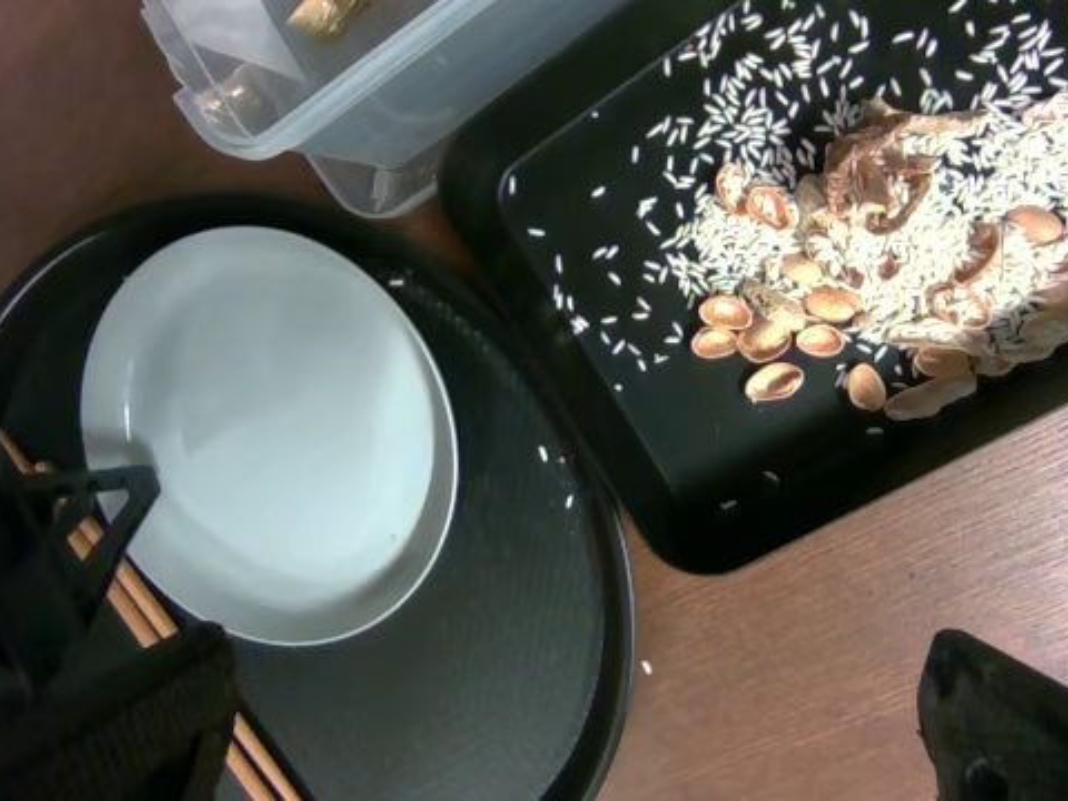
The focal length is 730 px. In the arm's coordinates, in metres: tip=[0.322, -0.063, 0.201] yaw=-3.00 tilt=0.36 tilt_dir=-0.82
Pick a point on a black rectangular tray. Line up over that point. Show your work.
Black rectangular tray: at (693, 448)
Going straight down, the gripper lands at: (682, 418)
Offset right in the picture ≈ 0.004 m
Offset up in the picture ≈ -0.012 m
Picture right, in the arm's axes = (cos(yaw), sin(yaw)) = (cos(-3.00), sin(-3.00)) = (-0.990, -0.141)
Picture up, in the arm's axes = (-sin(yaw), cos(yaw)) = (0.141, -0.990)
Move = offset right × picture right + offset up × picture up = 0.004 × (-0.990, -0.141) + (-0.012) × (0.141, -0.990) = (-0.006, 0.011) m
Goal = tip + move = (0.322, -0.063) + (-0.006, 0.011) = (0.316, -0.052) m
Distance to move = √((-0.006)² + 0.011²) = 0.013 m
Lined up to begin with (within 0.02 m)? 0.013 < 0.02, so yes
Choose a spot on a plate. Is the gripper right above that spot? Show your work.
Plate: at (261, 381)
Going straight down, the gripper lands at: (682, 418)
Offset right in the picture ≈ -0.193 m
Offset up in the picture ≈ 0.009 m
Picture right, in the arm's axes = (cos(yaw), sin(yaw)) = (cos(-3.00), sin(-3.00)) = (-0.990, -0.141)
Picture up, in the arm's axes = (-sin(yaw), cos(yaw)) = (0.141, -0.990)
Move = offset right × picture right + offset up × picture up = -0.193 × (-0.990, -0.141) + 0.009 × (0.141, -0.990) = (0.192, 0.018) m
Goal = tip + move = (0.322, -0.063) + (0.192, 0.018) = (0.514, -0.045) m
Distance to move = √(0.192² + 0.018²) = 0.193 m
Lined up (within 0.02 m)? 0.193 ≥ 0.02, so no
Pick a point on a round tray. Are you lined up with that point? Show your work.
Round tray: at (455, 708)
Going straight down, the gripper lands at: (682, 418)
Offset right in the picture ≈ -0.102 m
Offset up in the picture ≈ -0.142 m
Picture right, in the arm's axes = (cos(yaw), sin(yaw)) = (cos(-3.00), sin(-3.00)) = (-0.990, -0.141)
Picture up, in the arm's axes = (-sin(yaw), cos(yaw)) = (0.141, -0.990)
Move = offset right × picture right + offset up × picture up = -0.102 × (-0.990, -0.141) + (-0.142) × (0.141, -0.990) = (0.081, 0.155) m
Goal = tip + move = (0.322, -0.063) + (0.081, 0.155) = (0.403, 0.092) m
Distance to move = √(0.081² + 0.155²) = 0.175 m
Lined up (within 0.02 m)? 0.175 ≥ 0.02, so no
